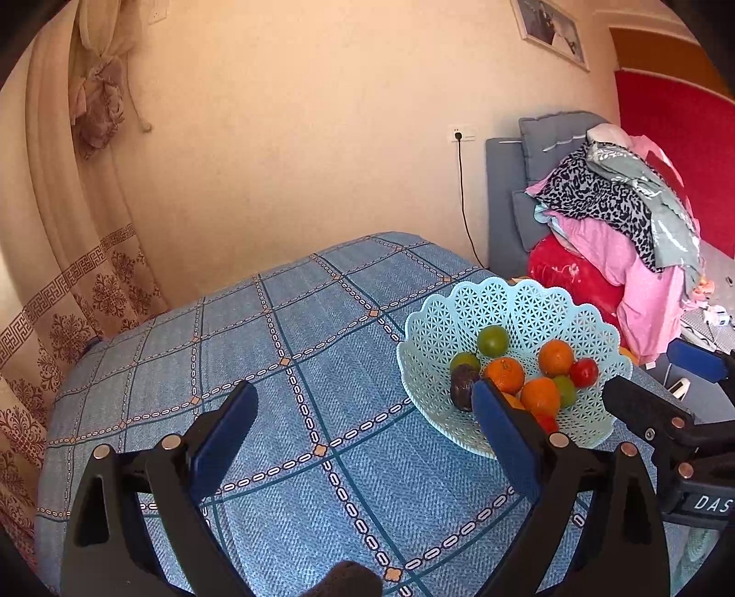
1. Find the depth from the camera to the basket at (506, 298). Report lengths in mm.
291
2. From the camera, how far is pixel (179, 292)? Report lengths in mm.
1017
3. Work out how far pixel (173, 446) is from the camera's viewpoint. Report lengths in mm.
61
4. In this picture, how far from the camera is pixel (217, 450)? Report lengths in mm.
72
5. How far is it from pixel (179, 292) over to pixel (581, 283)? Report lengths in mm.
1779
